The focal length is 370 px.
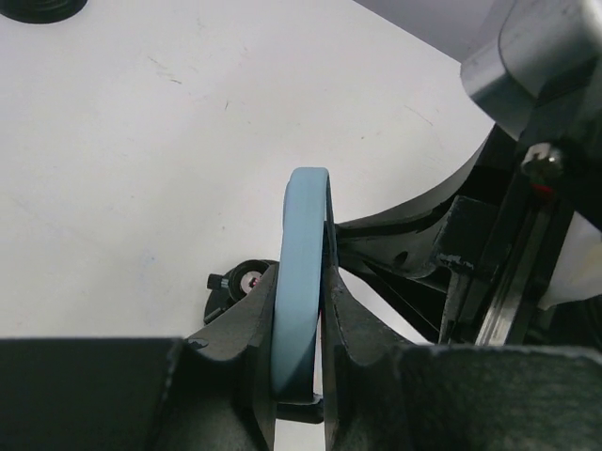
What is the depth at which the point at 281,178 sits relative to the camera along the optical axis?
403mm

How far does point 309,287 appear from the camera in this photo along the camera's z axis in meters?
0.10

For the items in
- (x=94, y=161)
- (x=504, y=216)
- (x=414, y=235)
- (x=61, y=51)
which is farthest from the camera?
(x=61, y=51)

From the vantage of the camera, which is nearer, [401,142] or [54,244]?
[54,244]

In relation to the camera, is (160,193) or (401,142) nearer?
(160,193)

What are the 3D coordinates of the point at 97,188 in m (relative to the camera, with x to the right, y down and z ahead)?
(-0.206, -0.043, 0.367)

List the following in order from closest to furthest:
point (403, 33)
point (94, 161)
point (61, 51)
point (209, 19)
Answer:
point (94, 161), point (61, 51), point (209, 19), point (403, 33)

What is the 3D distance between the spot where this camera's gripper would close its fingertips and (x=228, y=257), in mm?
231

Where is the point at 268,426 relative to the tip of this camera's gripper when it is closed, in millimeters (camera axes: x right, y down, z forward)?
(-7, 29, -63)

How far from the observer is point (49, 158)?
0.37 m

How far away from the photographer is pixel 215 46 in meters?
0.44

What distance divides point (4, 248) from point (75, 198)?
0.07m

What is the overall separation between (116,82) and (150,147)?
0.09 meters

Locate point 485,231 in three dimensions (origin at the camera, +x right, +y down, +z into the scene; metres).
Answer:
(0.055, 0.000, 0.111)

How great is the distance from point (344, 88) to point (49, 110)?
12.90 inches

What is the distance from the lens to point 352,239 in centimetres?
17.6

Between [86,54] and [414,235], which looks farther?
[86,54]

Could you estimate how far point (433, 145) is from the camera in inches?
17.71

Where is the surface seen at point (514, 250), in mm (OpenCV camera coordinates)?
(60, 5, 104)

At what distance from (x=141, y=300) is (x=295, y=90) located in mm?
289

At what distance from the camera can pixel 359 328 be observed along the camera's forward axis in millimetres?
84

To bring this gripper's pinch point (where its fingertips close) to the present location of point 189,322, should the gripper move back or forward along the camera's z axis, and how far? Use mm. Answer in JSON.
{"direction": "forward", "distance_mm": 196}

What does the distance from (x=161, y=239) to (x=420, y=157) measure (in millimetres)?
307

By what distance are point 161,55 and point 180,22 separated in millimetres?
55

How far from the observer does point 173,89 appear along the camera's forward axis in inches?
16.24

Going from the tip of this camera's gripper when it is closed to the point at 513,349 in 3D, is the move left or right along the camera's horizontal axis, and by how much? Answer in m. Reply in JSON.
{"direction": "right", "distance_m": 0.021}

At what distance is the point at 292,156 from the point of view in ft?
1.35
